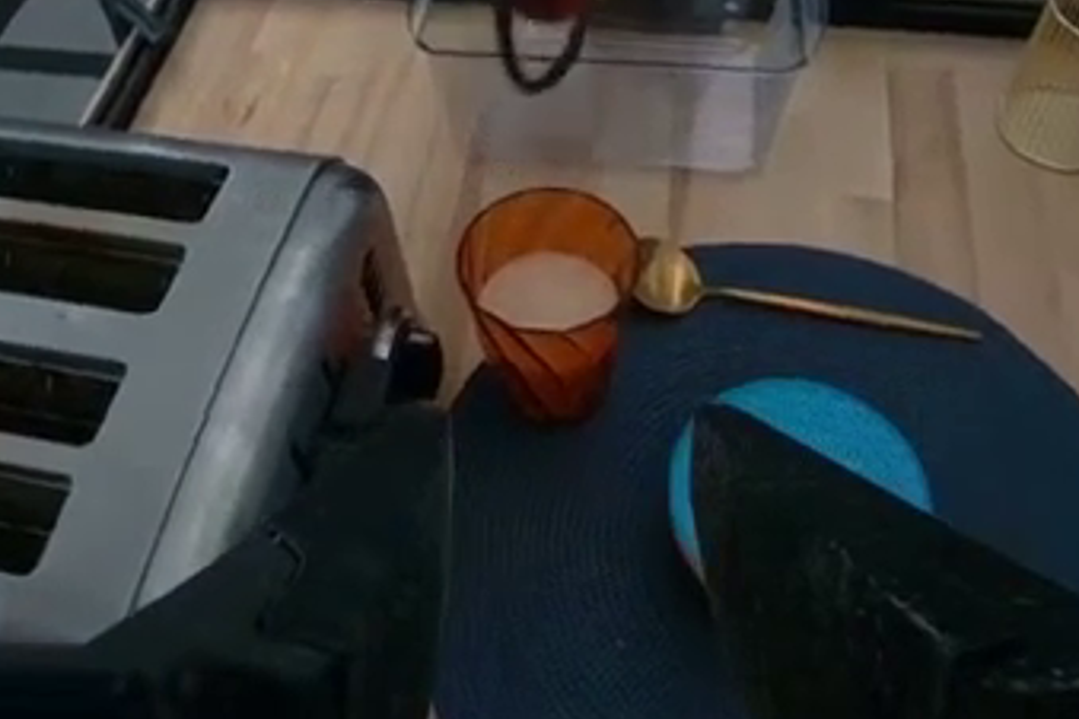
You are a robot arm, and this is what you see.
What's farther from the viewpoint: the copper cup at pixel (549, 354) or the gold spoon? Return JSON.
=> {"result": "gold spoon"}
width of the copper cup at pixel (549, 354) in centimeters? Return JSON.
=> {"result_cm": 7.5}
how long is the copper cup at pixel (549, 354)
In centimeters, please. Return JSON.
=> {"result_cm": 12.3}
